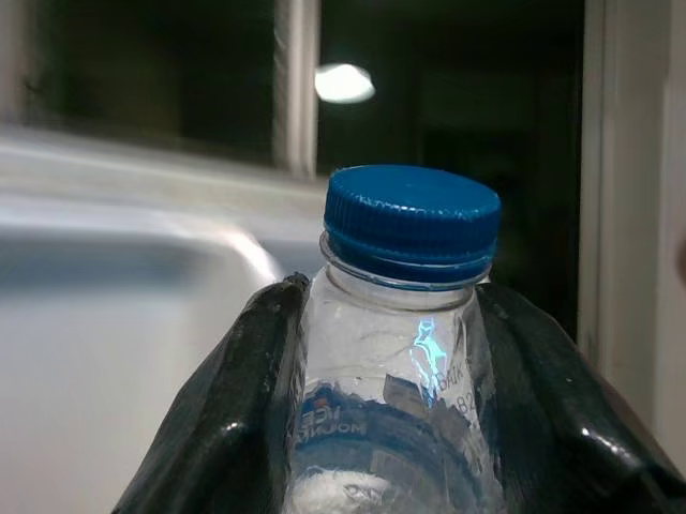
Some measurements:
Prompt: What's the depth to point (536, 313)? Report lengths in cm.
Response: About 7.8 cm.

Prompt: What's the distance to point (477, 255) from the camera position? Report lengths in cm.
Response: About 7.3 cm.

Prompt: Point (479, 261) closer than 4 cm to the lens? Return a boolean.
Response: False

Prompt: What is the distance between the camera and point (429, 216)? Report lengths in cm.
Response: About 6.7 cm.

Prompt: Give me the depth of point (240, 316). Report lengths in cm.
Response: About 7.9 cm.

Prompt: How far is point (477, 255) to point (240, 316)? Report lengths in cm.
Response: About 4.3 cm.

